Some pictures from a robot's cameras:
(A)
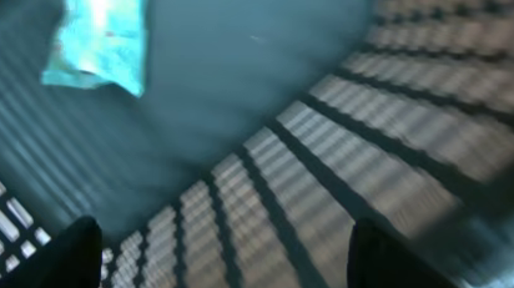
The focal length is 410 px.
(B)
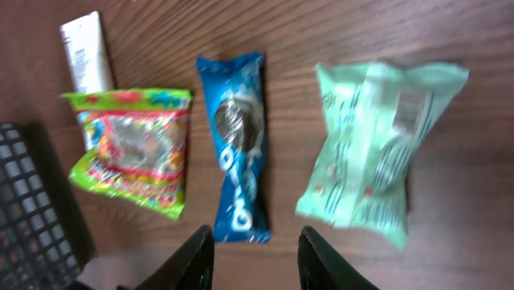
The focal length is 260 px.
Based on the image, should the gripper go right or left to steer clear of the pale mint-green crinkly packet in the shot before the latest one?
right
